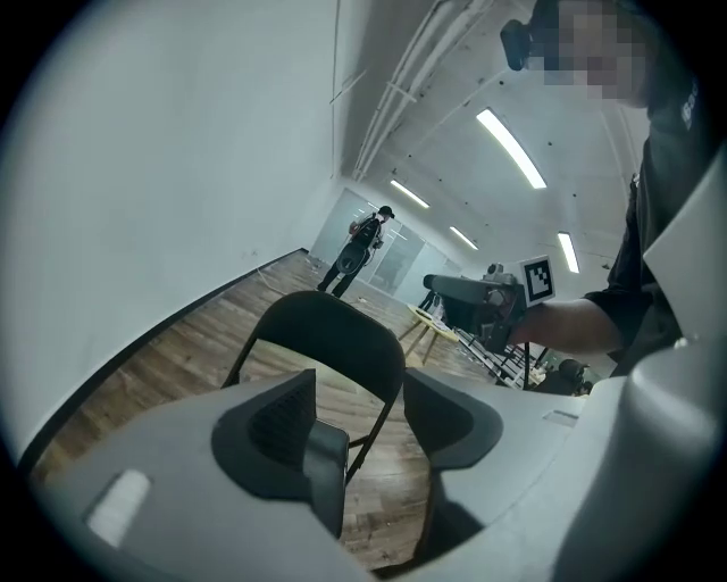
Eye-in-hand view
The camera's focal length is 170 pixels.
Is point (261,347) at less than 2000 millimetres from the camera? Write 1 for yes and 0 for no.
1
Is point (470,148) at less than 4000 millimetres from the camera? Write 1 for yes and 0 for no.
1
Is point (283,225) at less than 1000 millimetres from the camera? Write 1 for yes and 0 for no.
0
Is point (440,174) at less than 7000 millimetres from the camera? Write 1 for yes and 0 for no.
1
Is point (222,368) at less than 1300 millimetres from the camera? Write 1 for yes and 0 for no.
1
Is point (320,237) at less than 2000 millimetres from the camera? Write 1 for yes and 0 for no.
0
